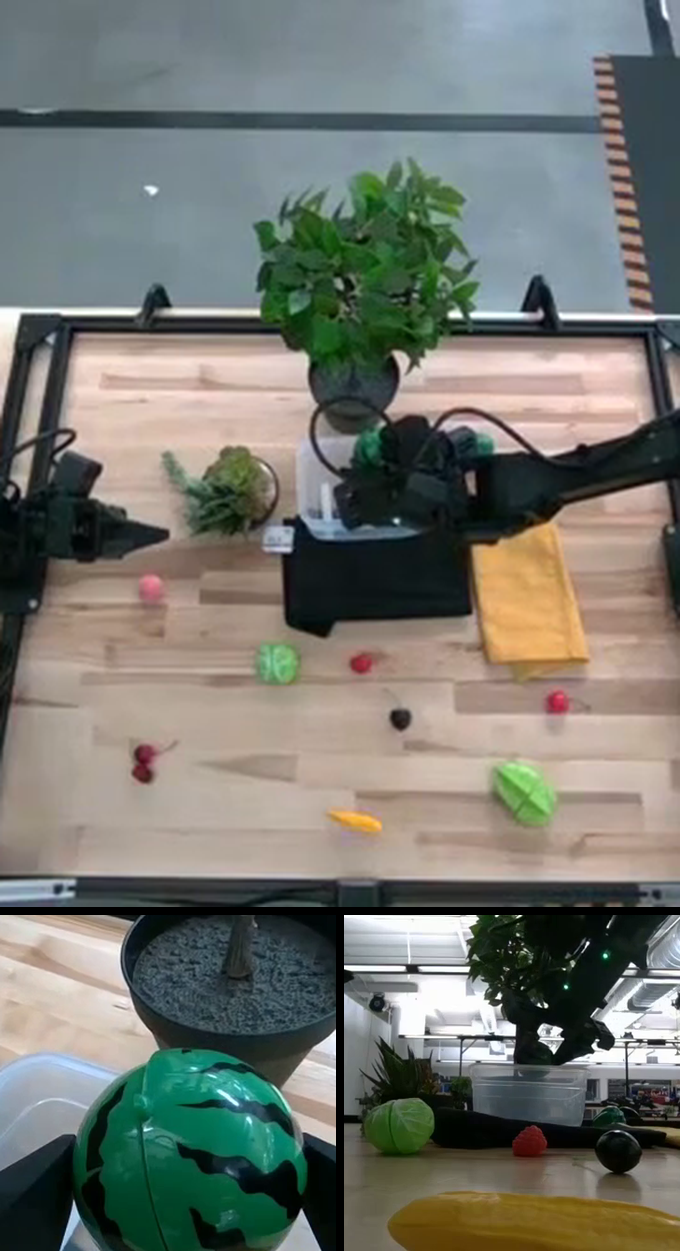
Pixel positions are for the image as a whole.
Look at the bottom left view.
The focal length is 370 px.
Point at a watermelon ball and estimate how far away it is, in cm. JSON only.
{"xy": [190, 1167], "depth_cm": 7.5}
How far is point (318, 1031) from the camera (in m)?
0.160
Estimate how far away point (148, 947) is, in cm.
21.5
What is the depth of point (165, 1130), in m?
0.078
